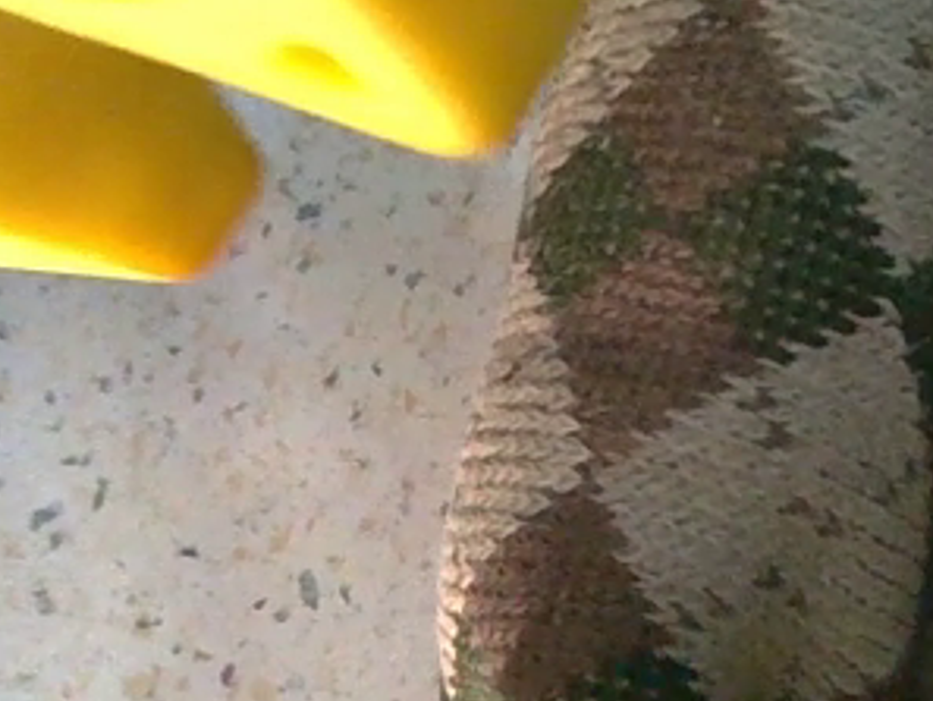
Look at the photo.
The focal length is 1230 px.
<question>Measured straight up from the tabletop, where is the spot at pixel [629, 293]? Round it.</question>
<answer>~3 centimeters</answer>
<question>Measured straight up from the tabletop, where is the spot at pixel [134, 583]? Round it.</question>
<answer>~0 centimeters</answer>
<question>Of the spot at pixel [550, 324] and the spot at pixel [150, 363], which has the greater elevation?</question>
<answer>the spot at pixel [550, 324]</answer>
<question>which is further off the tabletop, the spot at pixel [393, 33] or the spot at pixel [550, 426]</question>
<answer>the spot at pixel [393, 33]</answer>
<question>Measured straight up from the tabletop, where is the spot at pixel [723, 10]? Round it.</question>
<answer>~4 centimeters</answer>
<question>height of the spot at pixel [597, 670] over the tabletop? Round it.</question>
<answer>~3 centimeters</answer>
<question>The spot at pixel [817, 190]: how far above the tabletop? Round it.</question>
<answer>~3 centimeters</answer>
